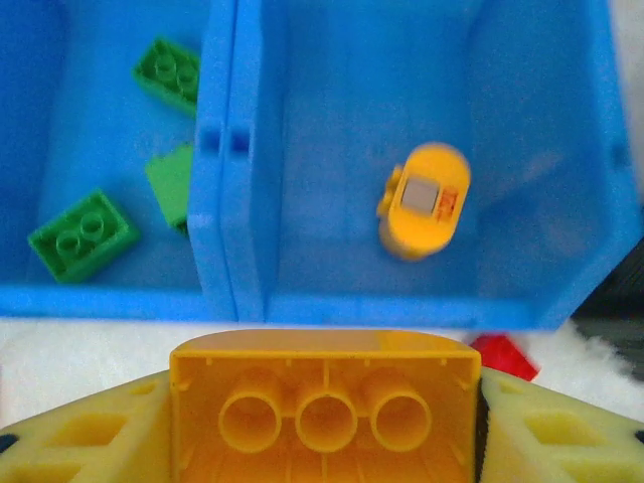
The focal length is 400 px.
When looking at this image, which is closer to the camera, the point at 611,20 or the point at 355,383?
the point at 355,383

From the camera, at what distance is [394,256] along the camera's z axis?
24.8cm

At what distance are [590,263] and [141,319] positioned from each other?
197mm

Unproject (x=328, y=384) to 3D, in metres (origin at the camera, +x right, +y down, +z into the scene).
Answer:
(0.002, 0.028, 0.077)

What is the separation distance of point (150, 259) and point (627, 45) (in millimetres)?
364

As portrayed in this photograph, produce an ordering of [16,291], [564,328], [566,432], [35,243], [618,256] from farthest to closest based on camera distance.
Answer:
[564,328] → [35,243] → [16,291] → [618,256] → [566,432]

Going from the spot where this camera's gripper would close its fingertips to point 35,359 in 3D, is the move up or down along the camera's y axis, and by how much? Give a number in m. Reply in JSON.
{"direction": "down", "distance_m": 0.034}

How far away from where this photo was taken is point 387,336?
0.299 ft

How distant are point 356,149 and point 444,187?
68mm

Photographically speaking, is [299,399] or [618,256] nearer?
[299,399]

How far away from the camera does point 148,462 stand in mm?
73

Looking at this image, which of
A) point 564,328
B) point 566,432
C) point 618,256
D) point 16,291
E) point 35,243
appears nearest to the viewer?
point 566,432

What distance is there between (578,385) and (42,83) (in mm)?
380

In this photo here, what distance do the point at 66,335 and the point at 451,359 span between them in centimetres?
23.9

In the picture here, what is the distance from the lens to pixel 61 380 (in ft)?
0.758

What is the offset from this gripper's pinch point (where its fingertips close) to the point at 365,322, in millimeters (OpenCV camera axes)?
(22, 3, 96)

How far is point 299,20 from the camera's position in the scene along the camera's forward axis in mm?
276

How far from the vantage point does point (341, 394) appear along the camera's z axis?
7.5cm

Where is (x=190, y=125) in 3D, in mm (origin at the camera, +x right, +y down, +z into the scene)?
(-84, -78, 260)

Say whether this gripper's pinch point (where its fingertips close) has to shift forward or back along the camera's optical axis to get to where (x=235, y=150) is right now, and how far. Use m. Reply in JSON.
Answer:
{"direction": "forward", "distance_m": 0.050}

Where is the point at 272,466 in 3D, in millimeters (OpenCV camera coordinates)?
(-9, 45, 79)

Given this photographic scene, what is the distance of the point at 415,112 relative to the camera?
0.879 ft

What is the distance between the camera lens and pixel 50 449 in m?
0.060

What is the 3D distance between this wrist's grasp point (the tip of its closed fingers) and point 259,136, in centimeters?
10.2

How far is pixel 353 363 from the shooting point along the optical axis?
0.079m

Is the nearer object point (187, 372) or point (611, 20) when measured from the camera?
point (187, 372)

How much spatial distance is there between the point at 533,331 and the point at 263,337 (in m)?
0.153
